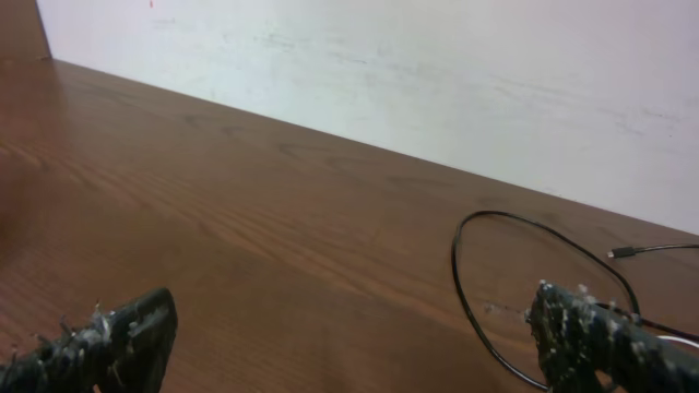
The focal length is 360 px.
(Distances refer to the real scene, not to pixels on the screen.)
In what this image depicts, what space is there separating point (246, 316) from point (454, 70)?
0.444 meters

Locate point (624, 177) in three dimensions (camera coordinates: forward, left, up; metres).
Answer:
(0.506, -0.400, 0.025)

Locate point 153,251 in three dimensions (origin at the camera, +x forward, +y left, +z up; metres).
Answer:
(0.346, 0.189, -0.056)

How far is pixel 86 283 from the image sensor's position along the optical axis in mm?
304

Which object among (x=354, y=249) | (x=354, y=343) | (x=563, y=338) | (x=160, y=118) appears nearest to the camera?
(x=563, y=338)

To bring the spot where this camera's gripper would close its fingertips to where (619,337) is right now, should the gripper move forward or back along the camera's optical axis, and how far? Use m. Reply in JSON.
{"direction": "back", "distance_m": 0.029}

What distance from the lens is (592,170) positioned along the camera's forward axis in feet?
1.698

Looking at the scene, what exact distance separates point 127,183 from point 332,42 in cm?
37.0

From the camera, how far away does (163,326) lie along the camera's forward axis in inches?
3.48

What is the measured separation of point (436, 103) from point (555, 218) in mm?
243

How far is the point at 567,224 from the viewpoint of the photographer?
1.595 feet

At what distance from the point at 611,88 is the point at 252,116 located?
57.8cm

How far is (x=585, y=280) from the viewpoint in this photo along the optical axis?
1.286 ft

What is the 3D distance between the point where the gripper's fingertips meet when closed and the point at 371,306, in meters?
0.238

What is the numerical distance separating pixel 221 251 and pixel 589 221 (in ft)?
1.627

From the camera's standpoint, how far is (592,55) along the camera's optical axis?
458 millimetres

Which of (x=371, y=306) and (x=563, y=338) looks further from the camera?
(x=371, y=306)

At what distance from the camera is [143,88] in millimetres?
747

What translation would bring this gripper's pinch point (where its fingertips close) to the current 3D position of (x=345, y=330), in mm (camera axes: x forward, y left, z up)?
(202, 0, -78)

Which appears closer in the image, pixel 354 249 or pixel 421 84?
pixel 354 249

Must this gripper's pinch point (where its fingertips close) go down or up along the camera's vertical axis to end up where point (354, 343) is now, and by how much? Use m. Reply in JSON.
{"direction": "down", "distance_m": 0.085}

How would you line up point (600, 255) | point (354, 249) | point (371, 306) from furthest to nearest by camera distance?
1. point (600, 255)
2. point (354, 249)
3. point (371, 306)

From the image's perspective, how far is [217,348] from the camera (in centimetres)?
26.7

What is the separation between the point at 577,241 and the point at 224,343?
434 millimetres

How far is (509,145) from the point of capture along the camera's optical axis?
1.787 ft

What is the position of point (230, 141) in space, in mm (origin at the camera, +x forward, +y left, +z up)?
(580, 189, 88)

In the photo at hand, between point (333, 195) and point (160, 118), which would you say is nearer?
point (333, 195)
